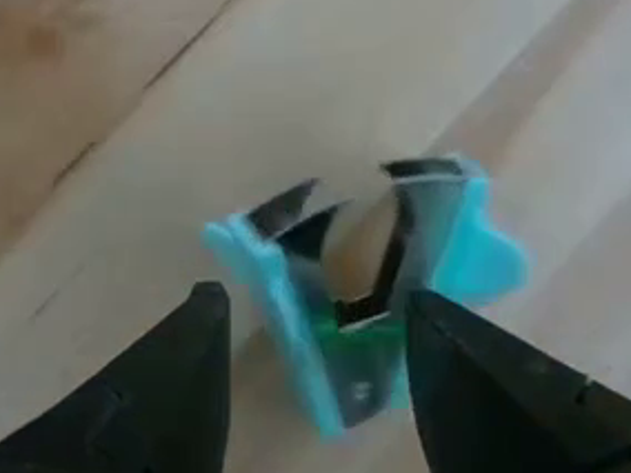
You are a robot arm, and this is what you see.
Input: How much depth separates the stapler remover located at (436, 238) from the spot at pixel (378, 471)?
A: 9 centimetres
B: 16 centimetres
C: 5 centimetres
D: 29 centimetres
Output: C: 5 centimetres
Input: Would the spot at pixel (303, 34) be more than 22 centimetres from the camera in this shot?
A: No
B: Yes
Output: A: No
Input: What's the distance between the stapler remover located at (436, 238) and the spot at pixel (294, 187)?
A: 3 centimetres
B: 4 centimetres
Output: A: 3 centimetres
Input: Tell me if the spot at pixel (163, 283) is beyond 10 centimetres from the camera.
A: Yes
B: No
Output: A: Yes
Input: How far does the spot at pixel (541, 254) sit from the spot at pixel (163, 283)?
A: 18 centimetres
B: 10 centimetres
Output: B: 10 centimetres
